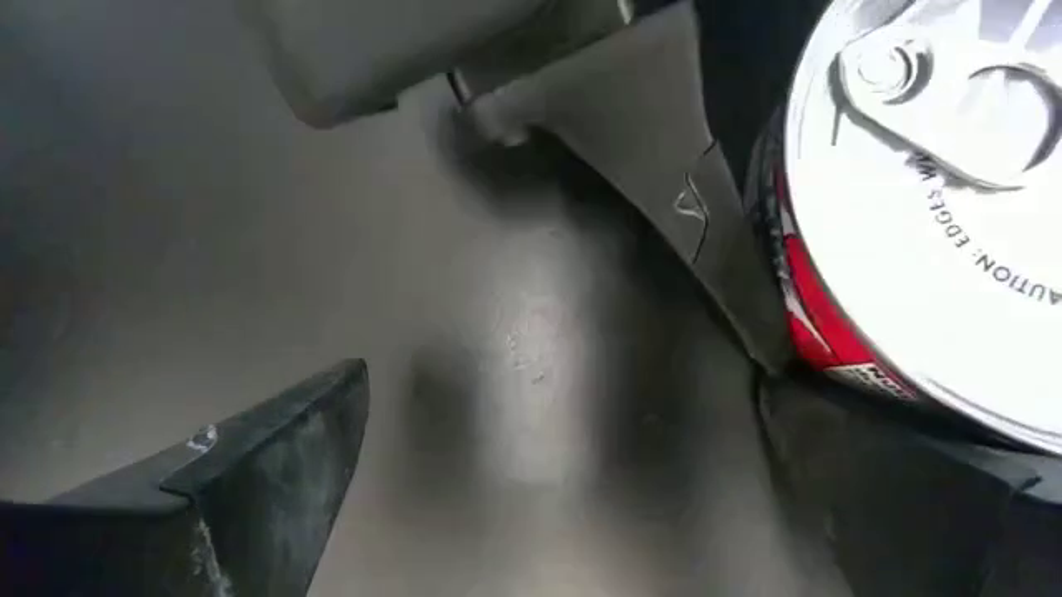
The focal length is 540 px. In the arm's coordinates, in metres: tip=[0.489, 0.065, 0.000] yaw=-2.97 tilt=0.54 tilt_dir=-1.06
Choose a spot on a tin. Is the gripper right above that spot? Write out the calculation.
Tin: at (916, 189)
Spot straight below the gripper: (585, 390)
Gap right in the picture ≈ 0.050 m
Gap up in the picture ≈ 0.028 m
Picture right, in the arm's axes = (cos(yaw), sin(yaw)) = (cos(-2.97), sin(-2.97)) = (-0.985, -0.171)
Picture up, in the arm's axes = (-sin(yaw), cos(yaw)) = (0.171, -0.985)
Move = gap right × picture right + gap up × picture up = 0.050 × (-0.985, -0.171) + 0.028 × (0.171, -0.985) = (-0.044, -0.036) m
Target = tip + move = (0.489, 0.065) + (-0.044, -0.036) = (0.445, 0.029) m
Distance to move = √((-0.044)² + (-0.036)²) = 0.057 m
Lined up (within 0.02 m)? 0.057 ≥ 0.02, so no
